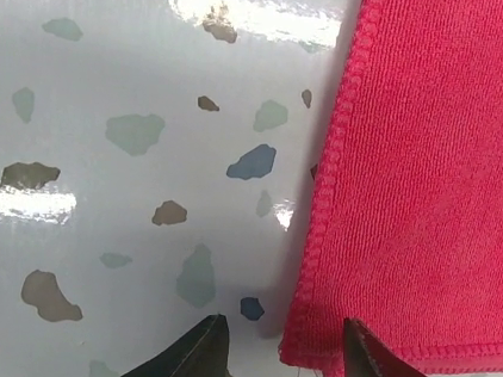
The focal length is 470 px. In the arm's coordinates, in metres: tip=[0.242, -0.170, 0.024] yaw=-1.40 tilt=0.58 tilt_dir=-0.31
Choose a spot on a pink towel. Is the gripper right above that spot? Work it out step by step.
Pink towel: pixel (496, 228)
Spot straight below the gripper: (272, 307)
Error right in the image ≈ 0.084 m
Error up in the image ≈ 0.024 m
Image right, in the arm's axes = (cos(yaw), sin(yaw)) = (cos(-1.40), sin(-1.40)) = (0.170, -0.985)
Image up, in the arm's axes = (-sin(yaw), cos(yaw)) = (0.985, 0.170)
Move = error right * image right + error up * image up = 0.084 * (0.170, -0.985) + 0.024 * (0.985, 0.170) = (0.038, -0.079) m
New position = tip + move = (0.242, -0.170) + (0.038, -0.079) = (0.280, -0.249) m
Length of the move = sqrt(0.038^2 + (-0.079)^2) = 0.088 m
Lined up (within 0.02 m)? 0.088 >= 0.02, so no
